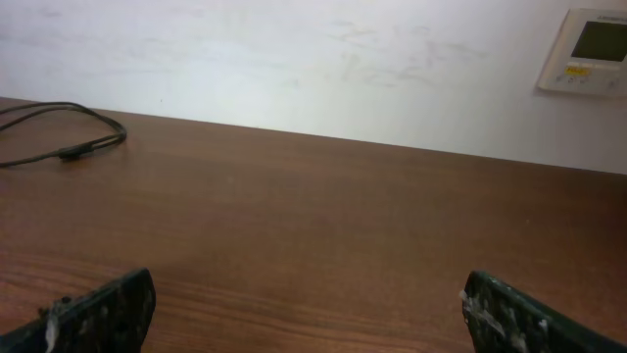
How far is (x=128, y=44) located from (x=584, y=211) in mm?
810

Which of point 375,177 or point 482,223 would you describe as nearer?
point 482,223

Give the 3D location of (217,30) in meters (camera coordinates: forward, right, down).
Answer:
(0.553, -0.164, -0.252)

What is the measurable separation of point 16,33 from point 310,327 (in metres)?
0.75

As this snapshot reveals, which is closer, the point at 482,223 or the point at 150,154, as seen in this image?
the point at 482,223

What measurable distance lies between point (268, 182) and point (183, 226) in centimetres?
13.8

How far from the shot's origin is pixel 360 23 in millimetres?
523

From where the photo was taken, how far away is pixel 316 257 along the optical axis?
13.49 inches

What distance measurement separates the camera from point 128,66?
1.967ft

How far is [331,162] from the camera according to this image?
0.54 m

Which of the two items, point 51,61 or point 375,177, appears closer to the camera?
point 375,177

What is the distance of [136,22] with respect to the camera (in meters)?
0.56

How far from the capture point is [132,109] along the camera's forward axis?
64.1 centimetres

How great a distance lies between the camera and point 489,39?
51.5 cm

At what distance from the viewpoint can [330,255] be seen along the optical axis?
1.140 ft

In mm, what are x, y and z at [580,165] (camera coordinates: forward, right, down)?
(600, 514, -19)

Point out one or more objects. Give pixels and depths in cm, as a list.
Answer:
- wall control panel [588,49]: 50.0 cm

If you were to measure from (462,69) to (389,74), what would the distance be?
123 mm
